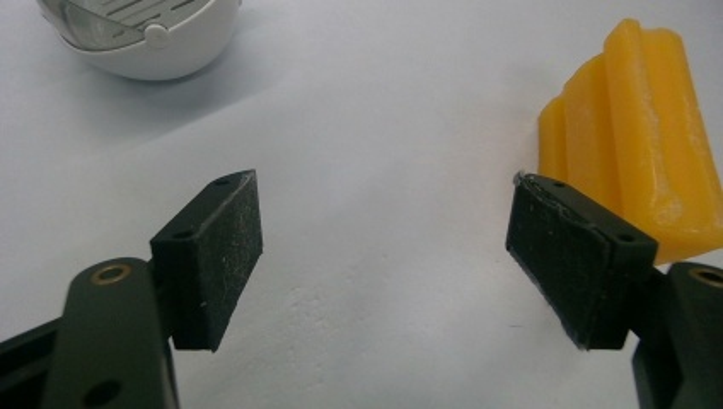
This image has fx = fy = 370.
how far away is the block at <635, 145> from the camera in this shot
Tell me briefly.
It's 13.7 cm away.
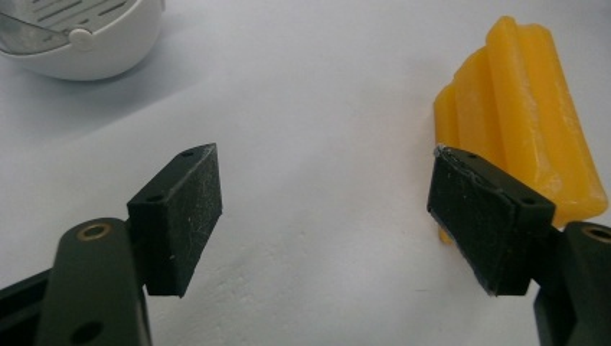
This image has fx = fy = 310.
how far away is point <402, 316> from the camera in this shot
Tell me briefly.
It's 15.1 cm away.
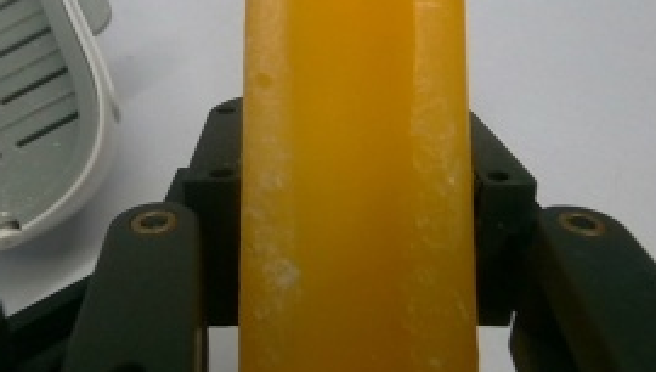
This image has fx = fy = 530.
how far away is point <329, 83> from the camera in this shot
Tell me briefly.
It's 7.4 cm away.
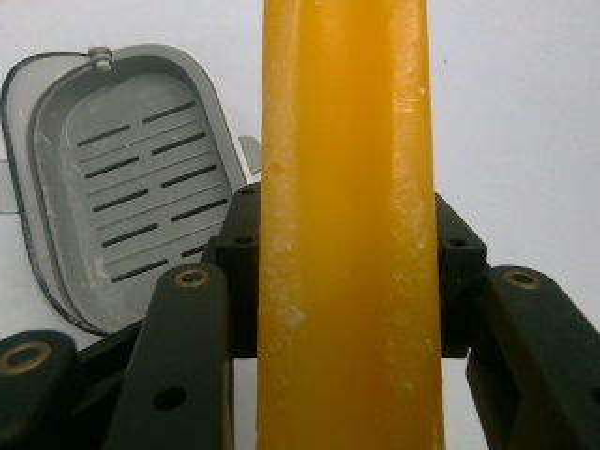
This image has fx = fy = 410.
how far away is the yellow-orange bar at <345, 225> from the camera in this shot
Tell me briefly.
It's 7.3 cm away.
